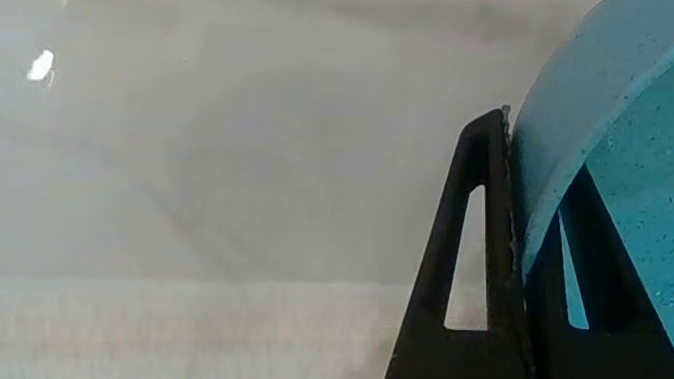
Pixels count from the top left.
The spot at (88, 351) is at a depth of 470 millimeters.
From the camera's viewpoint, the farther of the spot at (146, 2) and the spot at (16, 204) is the spot at (16, 204).
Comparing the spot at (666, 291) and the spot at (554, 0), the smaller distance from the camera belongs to the spot at (666, 291).
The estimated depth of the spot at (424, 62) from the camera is 400 millimeters.
